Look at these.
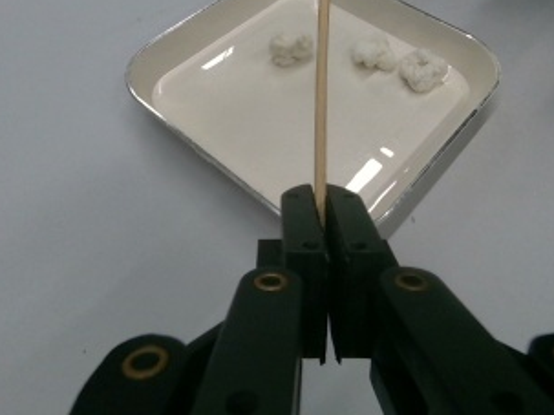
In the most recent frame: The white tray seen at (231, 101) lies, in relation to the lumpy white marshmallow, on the left side of it in the image.
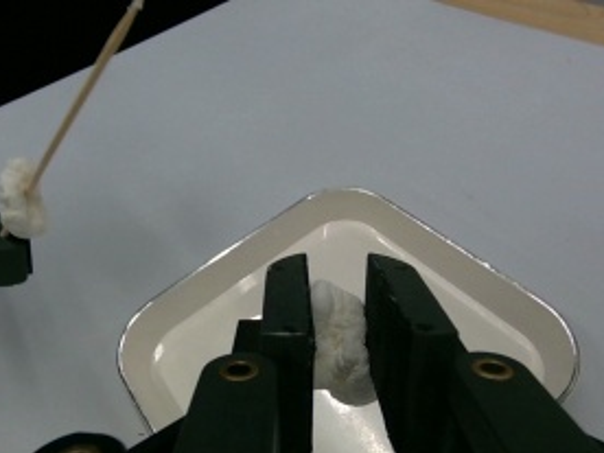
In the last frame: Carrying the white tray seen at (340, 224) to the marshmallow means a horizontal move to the left in the frame.
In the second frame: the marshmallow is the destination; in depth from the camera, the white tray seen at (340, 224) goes closer
